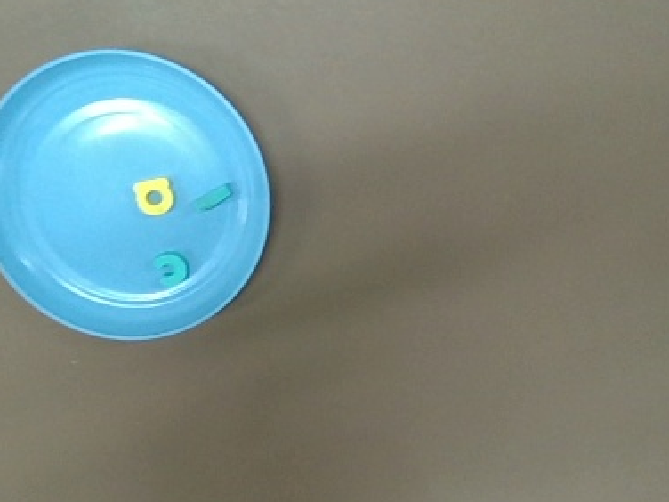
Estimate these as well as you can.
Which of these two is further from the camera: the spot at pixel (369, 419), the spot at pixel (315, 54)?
spot at pixel (369, 419)

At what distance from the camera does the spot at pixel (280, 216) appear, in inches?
19.7

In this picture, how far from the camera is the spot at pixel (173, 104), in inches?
18.5

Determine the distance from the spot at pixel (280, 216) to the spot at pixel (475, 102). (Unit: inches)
6.3

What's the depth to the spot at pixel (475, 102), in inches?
19.4

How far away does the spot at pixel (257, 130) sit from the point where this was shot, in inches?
19.1

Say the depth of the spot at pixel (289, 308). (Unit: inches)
20.4

